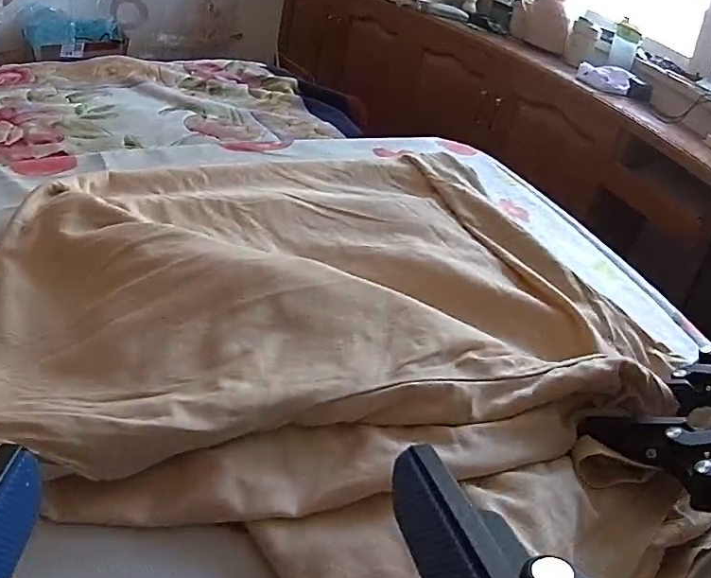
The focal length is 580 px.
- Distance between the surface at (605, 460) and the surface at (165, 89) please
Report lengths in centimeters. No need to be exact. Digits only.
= 122
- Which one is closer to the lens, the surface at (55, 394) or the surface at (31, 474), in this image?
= surface at (31, 474)
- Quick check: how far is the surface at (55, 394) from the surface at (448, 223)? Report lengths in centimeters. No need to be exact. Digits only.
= 26
